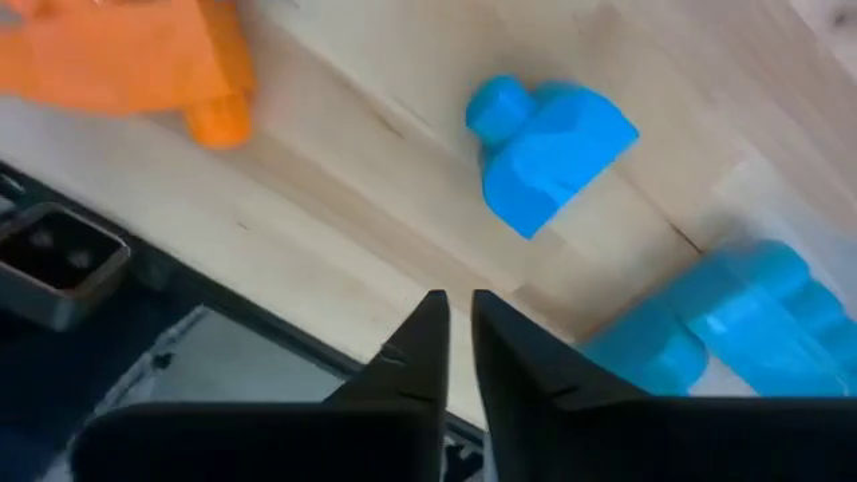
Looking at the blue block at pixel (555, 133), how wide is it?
about 5.4cm

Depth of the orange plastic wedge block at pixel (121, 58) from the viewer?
about 16.3cm

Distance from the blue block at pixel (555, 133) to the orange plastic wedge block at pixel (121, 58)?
about 16.9cm

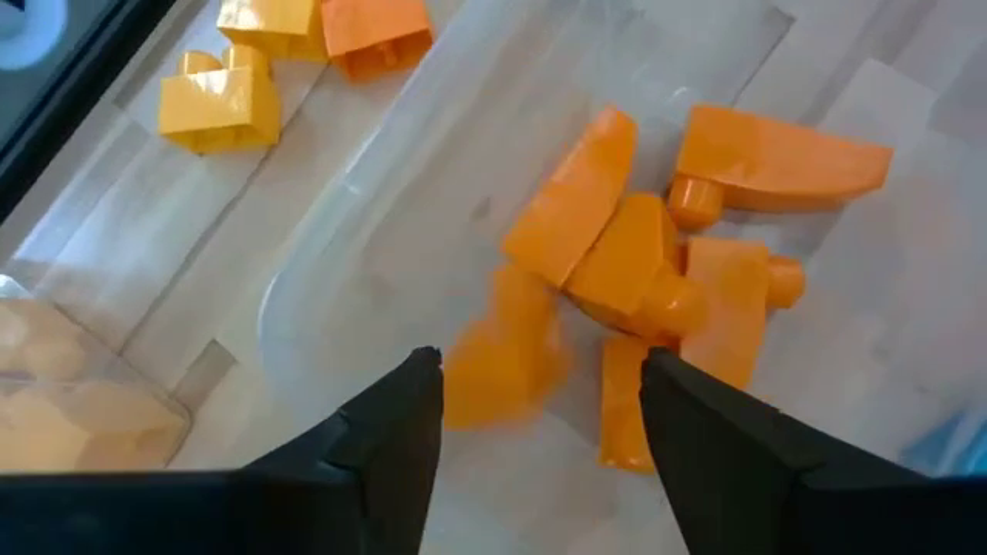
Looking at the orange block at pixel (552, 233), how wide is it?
about 3.7cm

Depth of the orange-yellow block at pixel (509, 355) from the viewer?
about 23.6cm

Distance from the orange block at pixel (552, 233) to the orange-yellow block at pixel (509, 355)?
about 6.6cm

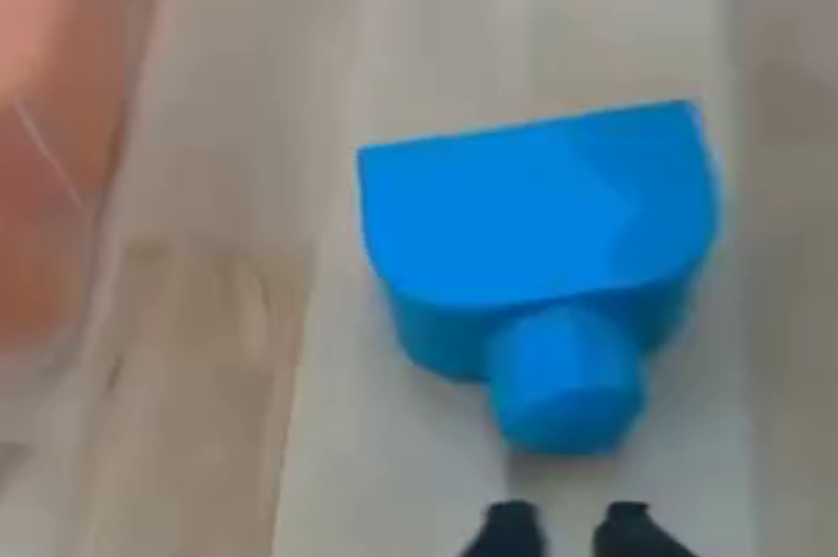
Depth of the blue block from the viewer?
about 15.9cm

